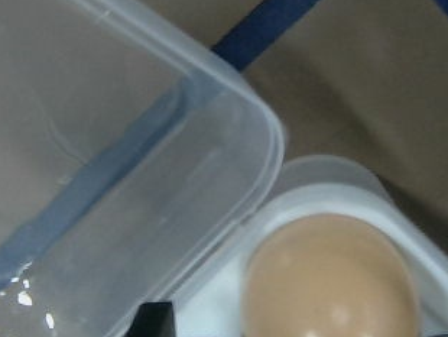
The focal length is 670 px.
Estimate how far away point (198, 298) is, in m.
0.16
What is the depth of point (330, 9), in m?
0.18
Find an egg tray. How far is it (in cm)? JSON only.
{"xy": [210, 314], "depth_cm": 15.9}
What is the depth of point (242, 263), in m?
0.15
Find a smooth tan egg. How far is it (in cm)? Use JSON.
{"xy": [330, 297], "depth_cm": 13.6}
